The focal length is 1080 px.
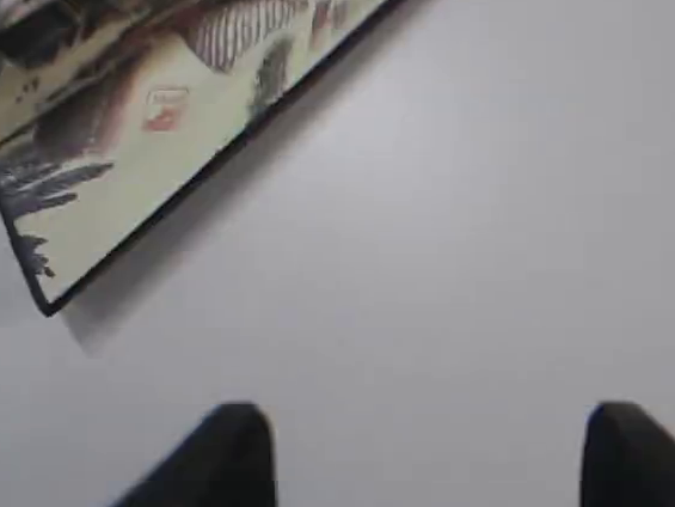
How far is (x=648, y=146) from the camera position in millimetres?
274

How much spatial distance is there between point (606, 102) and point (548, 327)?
0.061m

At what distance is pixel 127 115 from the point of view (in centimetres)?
33.7

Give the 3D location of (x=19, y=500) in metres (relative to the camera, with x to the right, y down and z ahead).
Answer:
(-0.093, 0.073, 0.332)

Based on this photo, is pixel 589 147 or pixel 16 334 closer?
pixel 589 147

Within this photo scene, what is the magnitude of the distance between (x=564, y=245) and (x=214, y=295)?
10.4 cm

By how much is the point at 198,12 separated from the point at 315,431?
0.437 ft

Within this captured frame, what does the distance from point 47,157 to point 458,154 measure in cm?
13.3

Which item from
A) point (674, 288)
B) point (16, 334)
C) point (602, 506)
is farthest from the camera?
point (16, 334)

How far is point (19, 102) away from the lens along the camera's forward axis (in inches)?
13.55

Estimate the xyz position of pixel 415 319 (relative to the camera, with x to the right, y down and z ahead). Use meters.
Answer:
(0.021, 0.018, 0.295)

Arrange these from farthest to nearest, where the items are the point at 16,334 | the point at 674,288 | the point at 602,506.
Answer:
the point at 16,334
the point at 674,288
the point at 602,506

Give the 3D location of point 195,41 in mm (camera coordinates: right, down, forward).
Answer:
(-43, -65, 334)

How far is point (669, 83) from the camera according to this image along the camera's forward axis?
27.3 centimetres

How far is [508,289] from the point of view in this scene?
286mm

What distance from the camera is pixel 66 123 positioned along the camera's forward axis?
13.63 inches

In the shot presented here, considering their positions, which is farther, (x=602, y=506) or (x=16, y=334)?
(x=16, y=334)

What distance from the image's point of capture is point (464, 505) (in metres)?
0.281

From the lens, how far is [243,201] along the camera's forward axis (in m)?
0.322

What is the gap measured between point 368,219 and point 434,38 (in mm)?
55

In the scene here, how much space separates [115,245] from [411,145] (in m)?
0.092

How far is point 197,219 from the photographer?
327mm

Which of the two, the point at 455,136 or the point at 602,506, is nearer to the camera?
the point at 602,506
